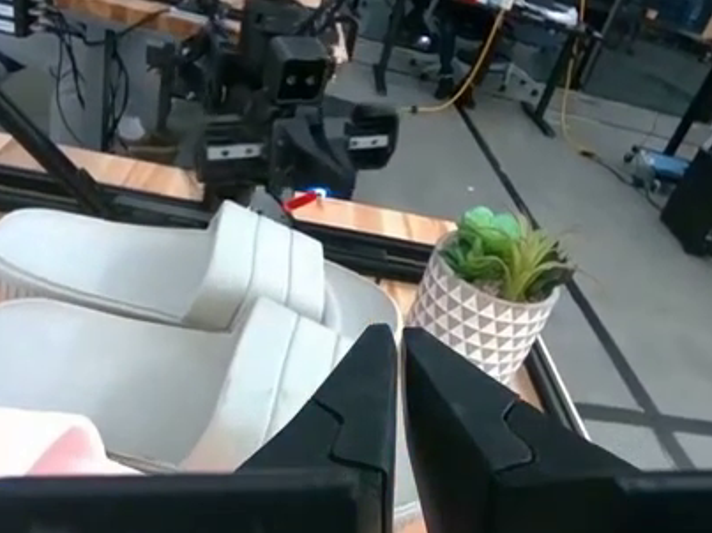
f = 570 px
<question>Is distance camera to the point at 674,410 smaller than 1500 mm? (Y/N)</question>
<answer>N.</answer>
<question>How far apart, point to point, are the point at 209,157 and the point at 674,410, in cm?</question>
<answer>215.2 cm.</answer>
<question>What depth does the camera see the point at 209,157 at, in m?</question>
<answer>0.448 m.</answer>
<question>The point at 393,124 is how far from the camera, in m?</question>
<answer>0.521 m.</answer>
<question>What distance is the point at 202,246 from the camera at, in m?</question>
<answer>0.385 m.</answer>
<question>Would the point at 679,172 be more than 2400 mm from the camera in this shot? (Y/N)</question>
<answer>Y.</answer>
